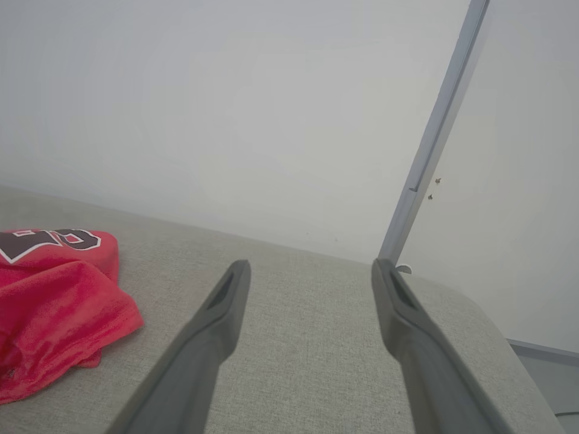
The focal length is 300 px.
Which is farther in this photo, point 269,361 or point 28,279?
point 269,361

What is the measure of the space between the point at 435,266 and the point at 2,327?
0.79 metres

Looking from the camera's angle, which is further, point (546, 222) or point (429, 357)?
point (546, 222)

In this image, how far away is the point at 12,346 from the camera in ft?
0.70

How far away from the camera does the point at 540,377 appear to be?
2.526ft

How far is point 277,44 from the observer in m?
0.51

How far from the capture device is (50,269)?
0.24 m

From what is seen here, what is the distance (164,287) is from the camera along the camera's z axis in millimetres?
333

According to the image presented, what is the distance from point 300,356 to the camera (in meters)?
0.28

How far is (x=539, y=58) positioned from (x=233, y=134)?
602mm

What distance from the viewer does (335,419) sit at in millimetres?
240

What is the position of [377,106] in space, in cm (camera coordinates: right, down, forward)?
(16.0, -20.1, 53.8)

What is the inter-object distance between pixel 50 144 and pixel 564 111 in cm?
104.4

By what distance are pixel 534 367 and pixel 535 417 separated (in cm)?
72.3

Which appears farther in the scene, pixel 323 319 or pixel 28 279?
pixel 323 319

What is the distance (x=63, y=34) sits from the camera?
528mm

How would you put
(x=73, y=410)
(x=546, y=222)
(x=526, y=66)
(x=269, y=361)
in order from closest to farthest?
(x=73, y=410) < (x=269, y=361) < (x=526, y=66) < (x=546, y=222)

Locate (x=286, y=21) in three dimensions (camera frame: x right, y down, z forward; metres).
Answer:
(-0.006, -0.327, 0.495)

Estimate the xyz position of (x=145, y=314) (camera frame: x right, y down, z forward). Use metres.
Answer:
(-0.139, 0.095, 0.295)

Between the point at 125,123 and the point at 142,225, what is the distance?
25.7 centimetres

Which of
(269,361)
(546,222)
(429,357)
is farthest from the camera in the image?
(546,222)

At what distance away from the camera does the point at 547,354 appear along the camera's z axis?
0.82 m

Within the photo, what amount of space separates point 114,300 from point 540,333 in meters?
1.05
